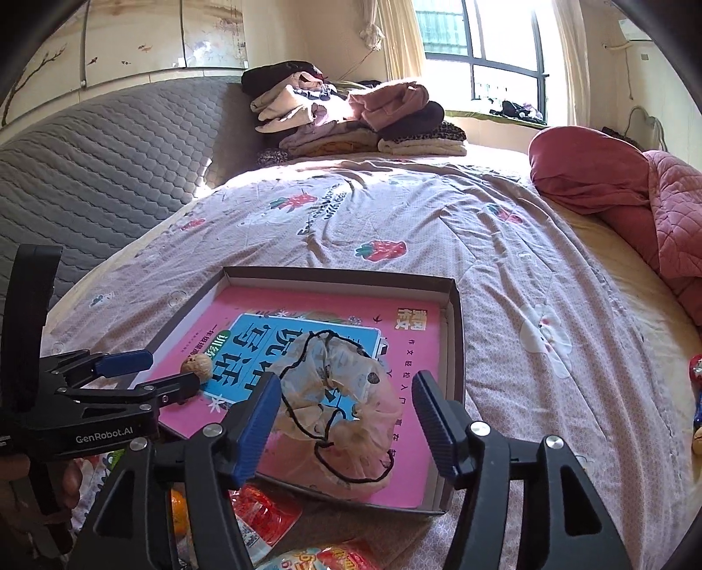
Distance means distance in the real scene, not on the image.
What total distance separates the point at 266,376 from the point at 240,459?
4.5 cm

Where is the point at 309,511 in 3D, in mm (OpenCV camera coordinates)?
(-25, 133, 136)

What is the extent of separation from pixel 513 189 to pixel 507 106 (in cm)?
252.2

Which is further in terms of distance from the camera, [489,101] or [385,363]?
[489,101]

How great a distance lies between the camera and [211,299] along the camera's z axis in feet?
1.06

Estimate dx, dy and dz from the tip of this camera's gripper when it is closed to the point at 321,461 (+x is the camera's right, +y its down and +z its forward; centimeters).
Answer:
(-1.6, 4.8, 0.1)

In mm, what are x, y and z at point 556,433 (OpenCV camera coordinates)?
(156, 95, 140)

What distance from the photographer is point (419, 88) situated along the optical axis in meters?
0.80

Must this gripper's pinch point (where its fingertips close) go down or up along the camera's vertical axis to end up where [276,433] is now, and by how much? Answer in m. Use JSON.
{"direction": "down", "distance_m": 0.059}

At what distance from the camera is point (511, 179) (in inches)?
21.54

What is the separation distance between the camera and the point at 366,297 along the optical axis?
0.30 m

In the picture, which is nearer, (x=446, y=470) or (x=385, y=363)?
(x=446, y=470)

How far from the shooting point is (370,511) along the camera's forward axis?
0.441 feet

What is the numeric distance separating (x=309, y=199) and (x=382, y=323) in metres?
0.41

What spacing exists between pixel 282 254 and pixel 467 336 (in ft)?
0.96

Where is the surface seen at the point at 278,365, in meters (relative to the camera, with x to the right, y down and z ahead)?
(-0.044, 0.037, 0.165)

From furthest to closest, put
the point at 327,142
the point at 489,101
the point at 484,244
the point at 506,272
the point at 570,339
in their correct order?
the point at 489,101
the point at 327,142
the point at 484,244
the point at 506,272
the point at 570,339

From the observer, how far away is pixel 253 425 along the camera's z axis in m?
0.08

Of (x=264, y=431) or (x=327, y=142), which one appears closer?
(x=264, y=431)

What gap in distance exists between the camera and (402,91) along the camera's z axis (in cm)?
82.8

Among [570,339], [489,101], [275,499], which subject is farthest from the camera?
[489,101]

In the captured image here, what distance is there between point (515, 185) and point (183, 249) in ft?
2.43

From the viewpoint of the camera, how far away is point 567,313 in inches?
9.34

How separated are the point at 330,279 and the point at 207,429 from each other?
0.815 feet

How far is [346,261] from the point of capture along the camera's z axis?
370mm

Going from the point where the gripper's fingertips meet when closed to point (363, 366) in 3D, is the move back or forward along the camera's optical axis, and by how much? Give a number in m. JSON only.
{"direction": "forward", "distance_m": 0.038}

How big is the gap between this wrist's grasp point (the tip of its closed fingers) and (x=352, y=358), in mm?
45
